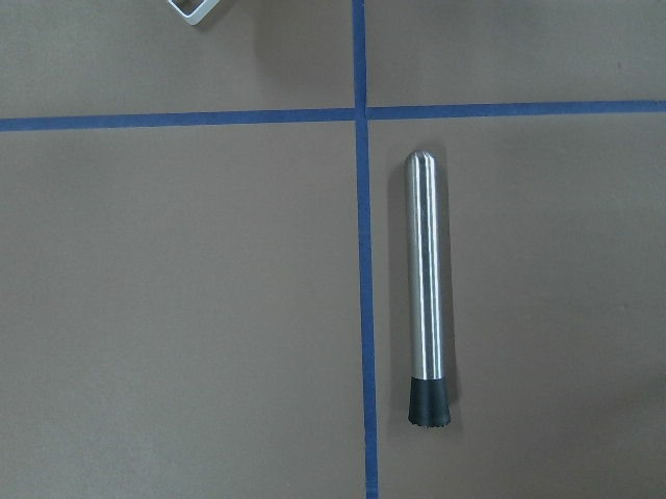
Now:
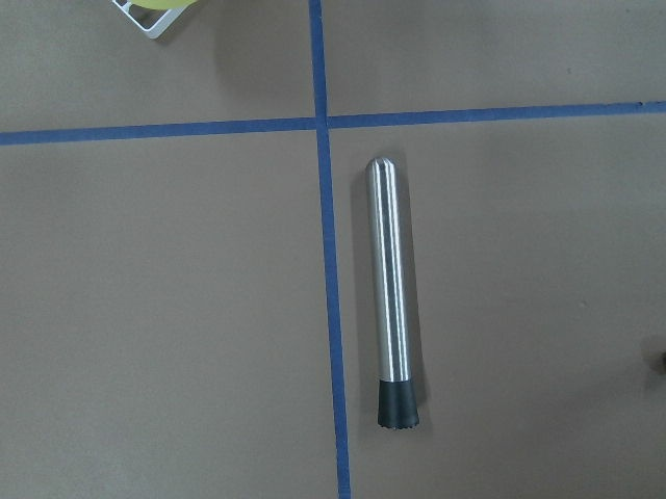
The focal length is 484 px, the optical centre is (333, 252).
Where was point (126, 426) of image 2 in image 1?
[158, 413]
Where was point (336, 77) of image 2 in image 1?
[377, 67]
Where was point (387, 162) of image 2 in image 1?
[427, 156]
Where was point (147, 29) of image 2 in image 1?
[187, 15]
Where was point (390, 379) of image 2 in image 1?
[423, 377]
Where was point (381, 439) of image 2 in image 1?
[411, 436]
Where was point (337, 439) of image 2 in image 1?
[366, 434]
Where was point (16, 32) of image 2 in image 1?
[56, 16]
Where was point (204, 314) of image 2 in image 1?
[237, 304]
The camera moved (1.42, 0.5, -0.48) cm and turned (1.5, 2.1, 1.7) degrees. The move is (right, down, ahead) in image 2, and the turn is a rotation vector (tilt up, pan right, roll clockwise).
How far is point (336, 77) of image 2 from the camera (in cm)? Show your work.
Match in image 1: (377, 67)
Lens distortion: small
Without the rotation = (377, 67) rotated by (-1.5, -2.1, -1.7) degrees = (354, 81)
Parallax in x = 354 - 336 = 18 px
Pixels from centre = 354 - 333 = 21 px
Depth = (focal length * move right - pixels from centre * move ahead) / parallax = (484 * 1.42 - 21 * (-0.48)) / 18 = (687.28 - (-10.08)) / 18 = 697.36 / 18 = 38.7 cm
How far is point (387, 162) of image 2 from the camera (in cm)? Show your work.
Match in image 1: (427, 156)
Lens distortion: small
Without the rotation = (427, 156) rotated by (-1.5, -2.1, -1.7) degrees = (406, 167)
Parallax in x = 406 - 387 = 19 px
Pixels from centre = 406 - 333 = 73 px
Depth = (focal length * move right - pixels from centre * move ahead) / parallax = (484 * 1.42 - 73 * (-0.48)) / 19 = (687.28 - (-35.04)) / 19 = 722.32 / 19 = 38.0 cm
